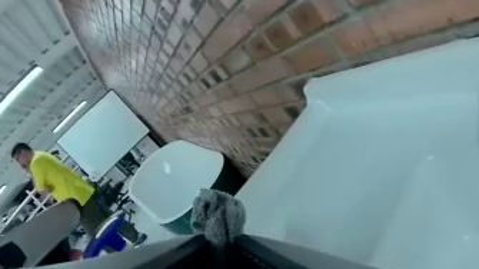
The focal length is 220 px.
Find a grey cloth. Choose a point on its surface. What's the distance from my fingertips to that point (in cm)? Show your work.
Where the fingertips would meet: pixel (211, 233), depth ~ 10.7 cm
Grey cloth: pixel (218, 215), depth ~ 10.6 cm
Forward = object depth - fingertip depth = 10.6 - 10.7 = -0.1 cm
Right of the fingertips ~ 0.4 cm
Down from the fingertips ~ -1.0 cm
Straight-line distance = sqrt(forward**2 + right**2 + down**2) = sqrt((-0.1)**2 + 0.4**2 + (-1.0)**2) = 1.1 cm
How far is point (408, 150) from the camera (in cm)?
19.9
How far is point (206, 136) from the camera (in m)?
1.292
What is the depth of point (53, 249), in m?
0.130
